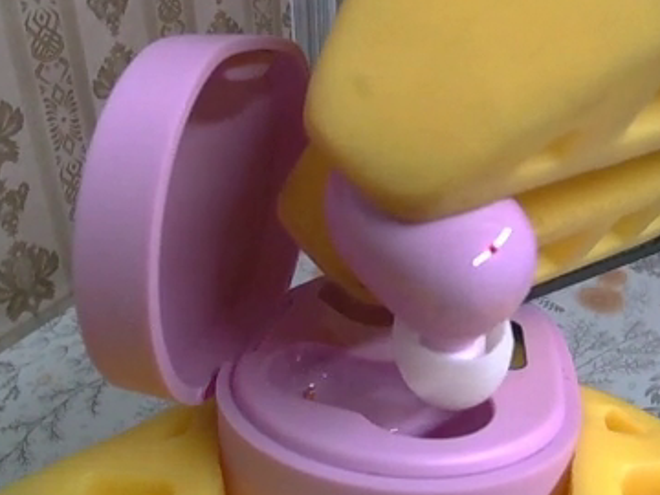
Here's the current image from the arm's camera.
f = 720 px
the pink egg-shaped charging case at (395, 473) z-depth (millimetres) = 70
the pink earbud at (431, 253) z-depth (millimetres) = 59
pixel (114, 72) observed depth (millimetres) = 659
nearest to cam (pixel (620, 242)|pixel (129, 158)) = pixel (129, 158)
